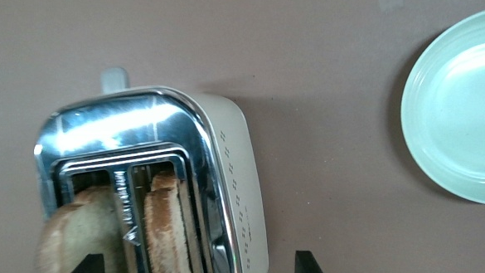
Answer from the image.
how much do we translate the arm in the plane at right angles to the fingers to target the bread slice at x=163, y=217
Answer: 2.8cm to the left; 0.7cm up
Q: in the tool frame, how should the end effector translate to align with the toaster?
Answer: 6.3cm to the left; 5.6cm up
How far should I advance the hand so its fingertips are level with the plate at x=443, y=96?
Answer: 18.5cm
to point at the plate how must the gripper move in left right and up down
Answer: 24.7cm to the right; 9.0cm up
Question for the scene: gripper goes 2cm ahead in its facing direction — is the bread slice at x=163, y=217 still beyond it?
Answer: Yes
